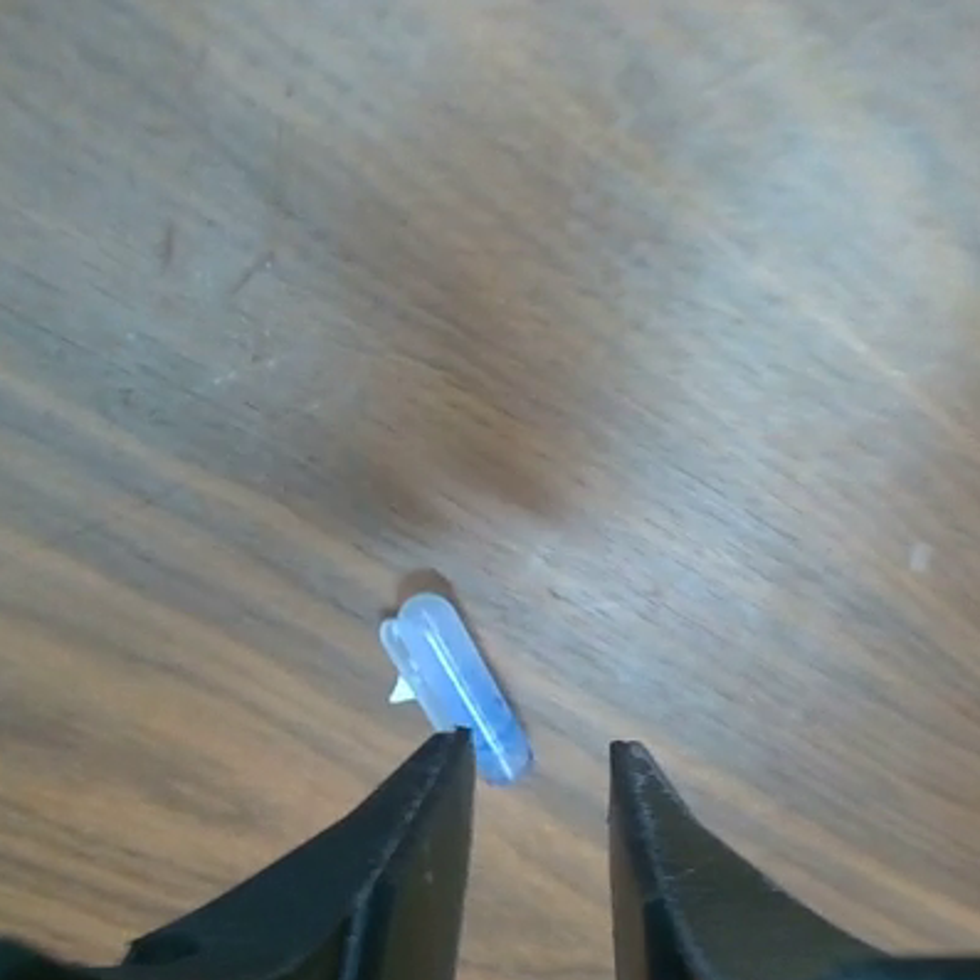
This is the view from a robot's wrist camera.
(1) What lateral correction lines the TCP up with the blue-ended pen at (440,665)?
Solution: 0.9in to the left
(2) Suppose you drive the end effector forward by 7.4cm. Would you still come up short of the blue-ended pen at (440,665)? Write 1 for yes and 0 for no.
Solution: 0
